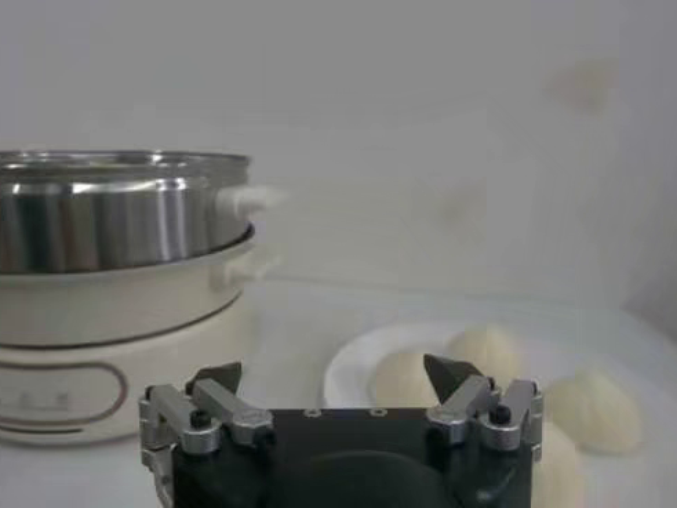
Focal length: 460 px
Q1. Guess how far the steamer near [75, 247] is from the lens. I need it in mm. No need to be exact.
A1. 306 mm

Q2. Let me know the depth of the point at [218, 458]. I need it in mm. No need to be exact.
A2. 139 mm

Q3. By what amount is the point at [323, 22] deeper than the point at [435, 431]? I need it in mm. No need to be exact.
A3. 524 mm

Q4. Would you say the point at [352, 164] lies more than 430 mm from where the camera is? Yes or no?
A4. yes

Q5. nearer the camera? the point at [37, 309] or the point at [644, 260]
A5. the point at [37, 309]

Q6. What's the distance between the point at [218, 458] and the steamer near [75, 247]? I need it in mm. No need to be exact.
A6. 233 mm

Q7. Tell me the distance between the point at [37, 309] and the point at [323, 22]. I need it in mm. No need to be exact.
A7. 563 mm

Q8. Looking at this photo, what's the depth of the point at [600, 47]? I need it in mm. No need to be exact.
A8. 629 mm

